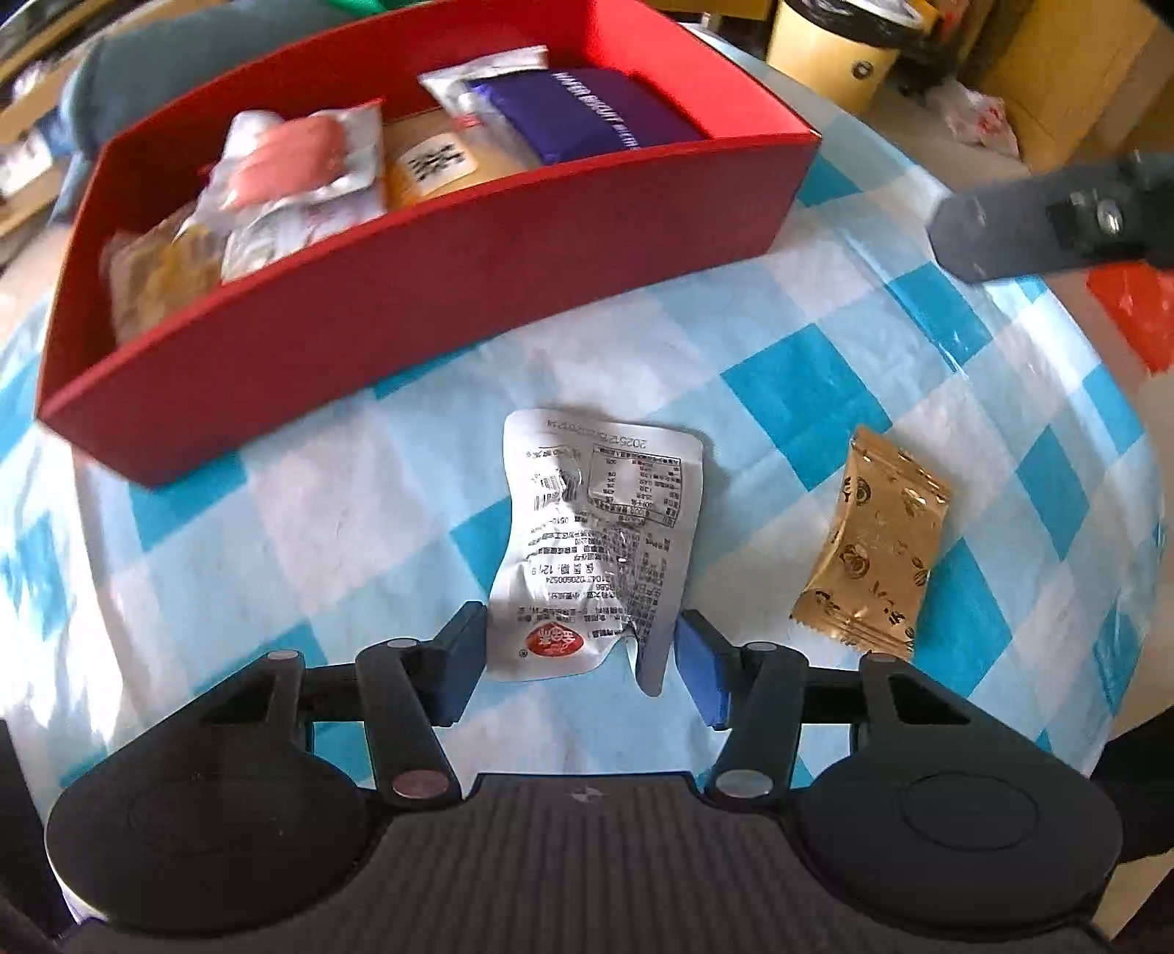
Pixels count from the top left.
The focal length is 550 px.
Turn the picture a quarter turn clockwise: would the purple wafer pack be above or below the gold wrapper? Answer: above
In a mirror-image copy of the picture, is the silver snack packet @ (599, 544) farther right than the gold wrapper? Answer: yes
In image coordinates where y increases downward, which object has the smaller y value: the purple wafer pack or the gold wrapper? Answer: the purple wafer pack
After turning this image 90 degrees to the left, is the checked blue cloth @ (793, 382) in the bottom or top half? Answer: top
